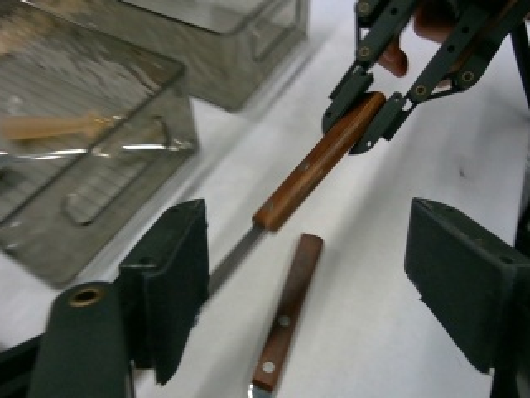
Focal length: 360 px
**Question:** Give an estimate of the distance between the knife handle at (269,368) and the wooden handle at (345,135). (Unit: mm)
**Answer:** 131 mm

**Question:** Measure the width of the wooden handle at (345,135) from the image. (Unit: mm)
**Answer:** 13 mm

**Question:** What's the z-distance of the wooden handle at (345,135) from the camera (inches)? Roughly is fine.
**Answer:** 7 in

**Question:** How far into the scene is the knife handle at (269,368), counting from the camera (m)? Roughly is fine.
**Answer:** 0.19 m

